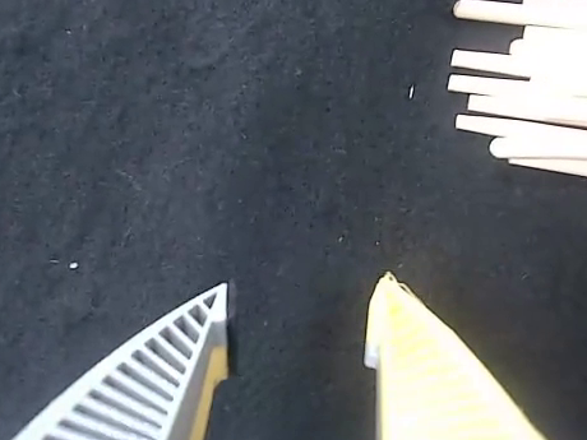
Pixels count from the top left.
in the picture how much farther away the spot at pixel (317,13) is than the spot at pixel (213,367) ~7.1cm
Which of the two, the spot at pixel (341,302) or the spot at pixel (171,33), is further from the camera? The spot at pixel (171,33)
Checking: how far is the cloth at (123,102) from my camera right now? ~18.3cm
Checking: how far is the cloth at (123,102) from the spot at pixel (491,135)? ~11.3cm
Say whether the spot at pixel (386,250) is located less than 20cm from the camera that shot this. Yes
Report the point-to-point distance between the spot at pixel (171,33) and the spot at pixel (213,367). ~11.9cm
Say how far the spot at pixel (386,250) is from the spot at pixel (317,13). ~8.0cm
